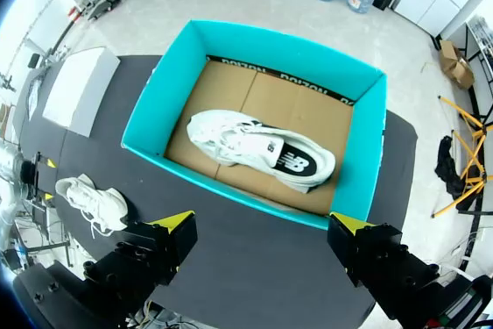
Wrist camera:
estimated width of the shoe at x=259, y=146 (meters) ... 0.07
straight-line distance the shoe at x=259, y=146 to the shoebox at x=360, y=178 (meters) ... 0.18
the shoebox at x=360, y=178 distance to camera (meters) ... 0.28
